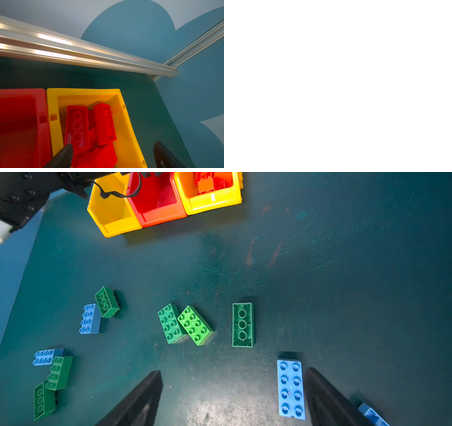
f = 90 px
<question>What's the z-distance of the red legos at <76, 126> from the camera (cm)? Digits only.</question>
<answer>13.3</answer>
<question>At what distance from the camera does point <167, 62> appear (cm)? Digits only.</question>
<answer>44.1</answer>
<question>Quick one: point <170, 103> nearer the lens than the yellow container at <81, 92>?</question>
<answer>no</answer>
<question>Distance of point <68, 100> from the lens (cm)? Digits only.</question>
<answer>13.6</answer>
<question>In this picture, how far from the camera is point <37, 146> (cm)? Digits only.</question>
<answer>8.6</answer>
